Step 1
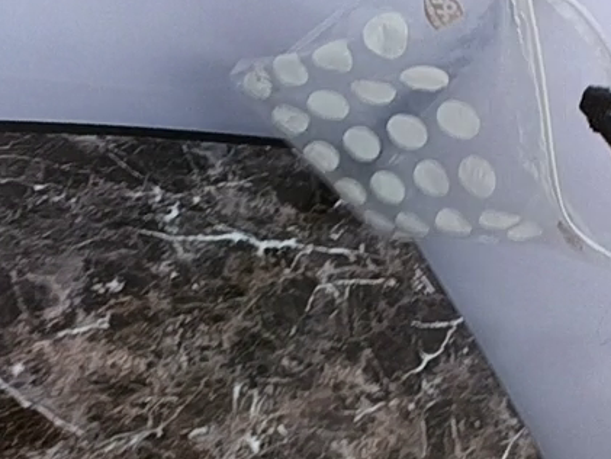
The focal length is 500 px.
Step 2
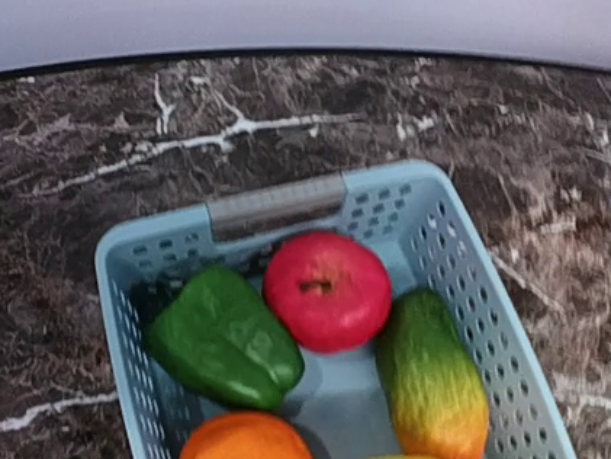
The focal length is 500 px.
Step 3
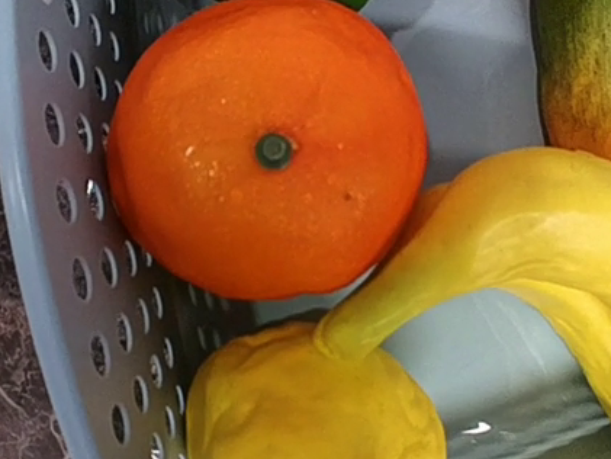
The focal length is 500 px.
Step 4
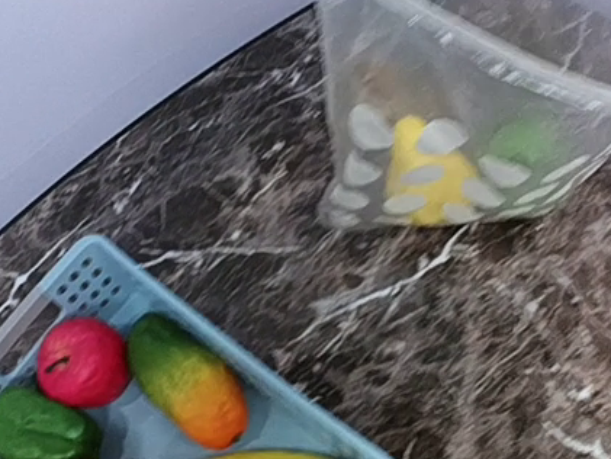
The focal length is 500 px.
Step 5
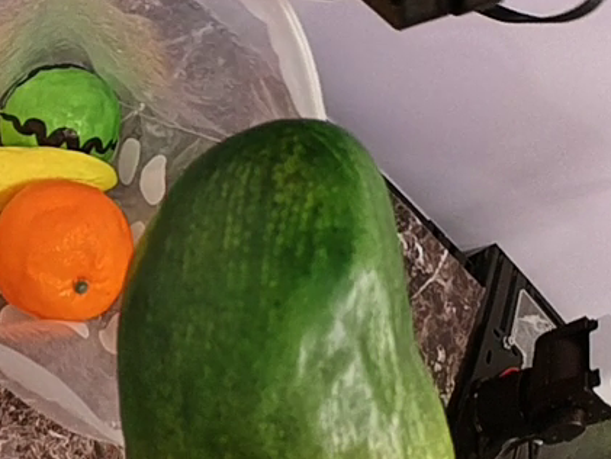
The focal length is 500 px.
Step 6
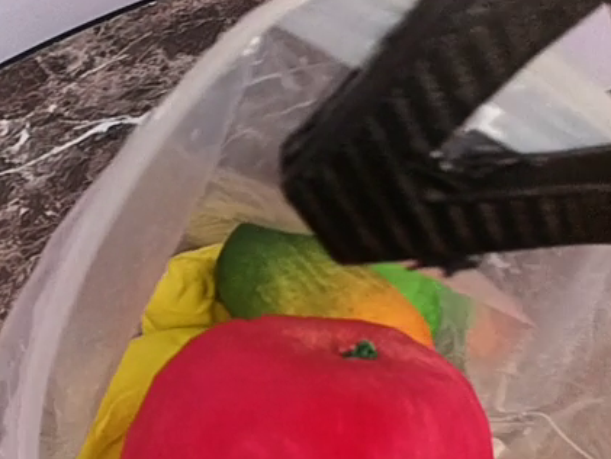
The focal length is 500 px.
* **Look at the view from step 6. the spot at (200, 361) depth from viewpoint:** 8.0 cm
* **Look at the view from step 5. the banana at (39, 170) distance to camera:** 24.1 cm
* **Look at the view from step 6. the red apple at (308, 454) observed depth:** 6.2 cm
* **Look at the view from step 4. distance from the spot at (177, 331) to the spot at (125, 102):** 34.2 cm
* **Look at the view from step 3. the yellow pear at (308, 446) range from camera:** 9.2 cm
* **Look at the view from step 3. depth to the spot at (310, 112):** 8.9 cm
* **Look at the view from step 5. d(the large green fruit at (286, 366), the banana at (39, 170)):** 23.4 cm
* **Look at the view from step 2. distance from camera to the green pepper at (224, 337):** 25.4 cm
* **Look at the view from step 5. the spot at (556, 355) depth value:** 35.5 cm
